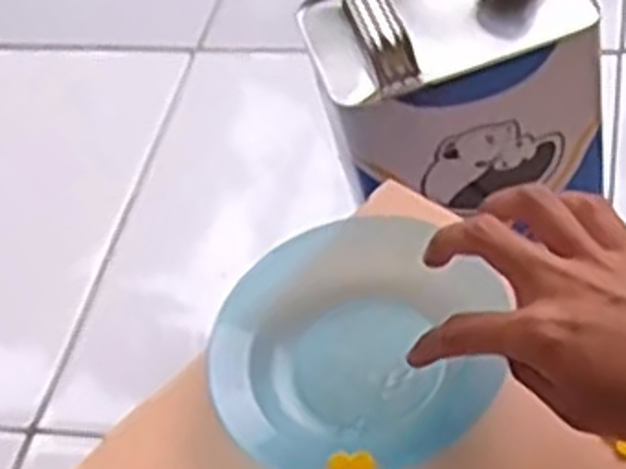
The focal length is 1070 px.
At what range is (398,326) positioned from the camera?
481 millimetres

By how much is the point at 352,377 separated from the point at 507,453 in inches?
3.05

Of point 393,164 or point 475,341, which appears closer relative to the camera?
point 475,341

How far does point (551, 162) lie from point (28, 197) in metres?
0.564

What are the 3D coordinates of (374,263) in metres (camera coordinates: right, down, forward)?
(0.028, 0.014, 0.491)

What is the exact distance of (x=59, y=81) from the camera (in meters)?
1.068

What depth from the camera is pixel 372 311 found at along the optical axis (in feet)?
1.590

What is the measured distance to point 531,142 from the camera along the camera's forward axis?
2.129ft

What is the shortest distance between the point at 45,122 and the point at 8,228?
0.108 metres

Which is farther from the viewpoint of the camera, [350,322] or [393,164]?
[393,164]

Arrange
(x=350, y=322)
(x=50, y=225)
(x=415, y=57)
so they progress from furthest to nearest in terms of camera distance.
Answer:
(x=50, y=225), (x=415, y=57), (x=350, y=322)

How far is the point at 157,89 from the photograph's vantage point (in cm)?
106.9

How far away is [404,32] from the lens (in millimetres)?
597

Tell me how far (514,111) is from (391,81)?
0.083 meters

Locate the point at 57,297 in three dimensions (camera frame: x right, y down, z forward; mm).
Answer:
(-232, 57, 1033)

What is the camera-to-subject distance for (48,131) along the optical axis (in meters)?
1.062

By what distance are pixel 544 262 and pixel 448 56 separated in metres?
0.242

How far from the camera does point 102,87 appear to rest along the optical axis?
3.522 feet

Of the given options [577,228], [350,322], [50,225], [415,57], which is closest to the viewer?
[577,228]

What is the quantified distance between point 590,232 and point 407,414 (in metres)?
0.114

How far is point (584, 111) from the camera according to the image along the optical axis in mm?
647

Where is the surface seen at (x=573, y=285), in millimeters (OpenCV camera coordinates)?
(95, 19, 381)

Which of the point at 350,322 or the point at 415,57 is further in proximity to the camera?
the point at 415,57
